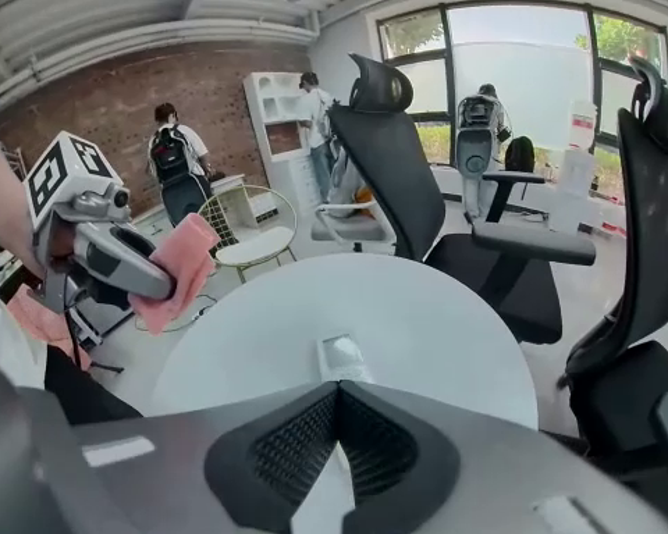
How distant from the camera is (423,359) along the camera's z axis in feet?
0.708

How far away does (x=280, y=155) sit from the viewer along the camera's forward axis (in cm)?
278.5

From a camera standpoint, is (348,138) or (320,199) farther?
(320,199)

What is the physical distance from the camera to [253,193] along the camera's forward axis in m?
2.845

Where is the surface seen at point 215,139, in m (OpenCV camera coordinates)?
(-1.482, -1.597, 2.231)

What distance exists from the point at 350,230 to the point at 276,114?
2451mm

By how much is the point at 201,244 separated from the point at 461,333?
0.975 feet

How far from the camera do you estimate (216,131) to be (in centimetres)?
220.6

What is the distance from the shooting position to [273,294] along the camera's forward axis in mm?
369

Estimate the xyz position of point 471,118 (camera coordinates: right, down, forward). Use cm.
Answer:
(125.9, -140.8, 152.9)

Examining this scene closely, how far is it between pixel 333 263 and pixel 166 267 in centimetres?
29.6

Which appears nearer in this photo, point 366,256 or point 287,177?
point 366,256

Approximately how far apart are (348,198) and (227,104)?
2.470m

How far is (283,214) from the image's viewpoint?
10.337 ft

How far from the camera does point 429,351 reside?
8.76 inches

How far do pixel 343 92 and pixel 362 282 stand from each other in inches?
144.73

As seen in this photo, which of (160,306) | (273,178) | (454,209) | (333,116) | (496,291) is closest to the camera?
(160,306)

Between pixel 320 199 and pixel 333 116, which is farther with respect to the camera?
pixel 320 199

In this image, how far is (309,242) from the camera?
2.084 metres

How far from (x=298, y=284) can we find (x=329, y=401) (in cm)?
29.9

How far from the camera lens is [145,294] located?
14.4 cm

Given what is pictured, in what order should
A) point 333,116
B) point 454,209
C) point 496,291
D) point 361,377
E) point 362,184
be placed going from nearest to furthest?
point 361,377 < point 496,291 < point 333,116 < point 362,184 < point 454,209

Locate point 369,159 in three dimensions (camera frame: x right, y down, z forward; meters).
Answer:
(0.087, -0.273, 0.496)
